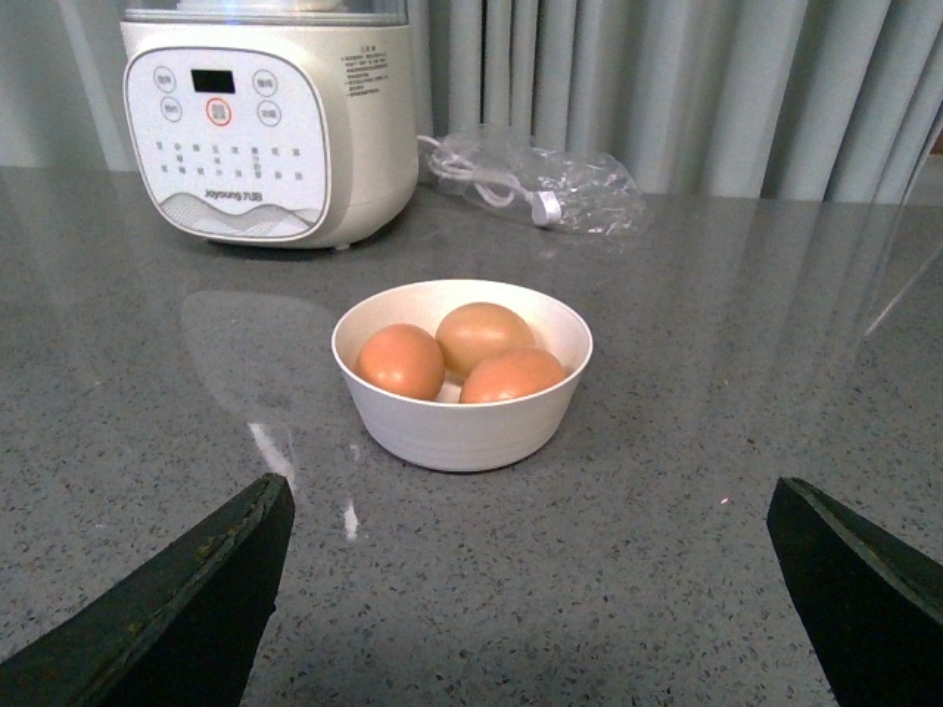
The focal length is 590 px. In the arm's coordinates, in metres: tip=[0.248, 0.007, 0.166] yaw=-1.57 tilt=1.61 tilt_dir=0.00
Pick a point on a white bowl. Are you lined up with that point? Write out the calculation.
White bowl: pixel (447, 435)
Spot straight below the gripper: below the picture
Gap right in the picture: about -0.019 m
Gap up in the picture: about 0.115 m
Picture right, in the arm's axes = (cos(yaw), sin(yaw)) = (cos(-1.57), sin(-1.57)) = (0.001, -1.000)
Picture up, in the arm's axes = (-sin(yaw), cos(yaw)) = (1.000, 0.001)
Move = gap right * picture right + gap up * picture up = -0.019 * (0.001, -1.000) + 0.115 * (1.000, 0.001) = (0.115, 0.019) m
New position = tip + move = (0.248, 0.007) + (0.115, 0.019) = (0.363, 0.026) m
Length of the move = sqrt(0.115^2 + 0.019^2) = 0.117 m
Lined up (within 0.02 m)? 0.117 >= 0.02, so no
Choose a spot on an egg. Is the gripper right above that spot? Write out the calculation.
Egg: pixel (401, 360)
Spot straight below the gripper: below the picture
Gap right in the picture: about -0.041 m
Gap up in the picture: about 0.157 m
Picture right, in the arm's axes = (cos(yaw), sin(yaw)) = (cos(-1.57), sin(-1.57)) = (0.001, -1.000)
Picture up, in the arm's axes = (-sin(yaw), cos(yaw)) = (1.000, 0.001)
Move = gap right * picture right + gap up * picture up = -0.041 * (0.001, -1.000) + 0.157 * (1.000, 0.001) = (0.157, 0.041) m
New position = tip + move = (0.248, 0.007) + (0.157, 0.041) = (0.405, 0.048) m
Length of the move = sqrt(0.157^2 + 0.041^2) = 0.162 m
Lined up (within 0.02 m)? 0.162 >= 0.02, so no
